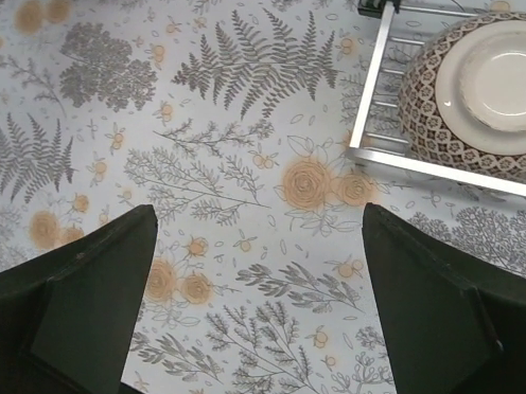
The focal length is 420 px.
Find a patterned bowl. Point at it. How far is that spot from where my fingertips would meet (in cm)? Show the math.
Where the fingertips would meet: at (258, 214), depth: about 14.9 cm
Patterned bowl: at (501, 92), depth: about 21.5 cm
Forward = object depth - fingertip depth = 21.5 - 14.9 = 6.6 cm
Right of the fingertips: about 12.5 cm
Down from the fingertips: about -5.4 cm
Total distance = sqrt(forward^2 + right^2 + down^2) = sqrt(6.6^2 + 12.5^2 + (-5.4)^2) = 15.1 cm
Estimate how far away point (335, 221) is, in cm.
34.5
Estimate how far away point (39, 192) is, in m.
0.45
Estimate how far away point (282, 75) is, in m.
0.36
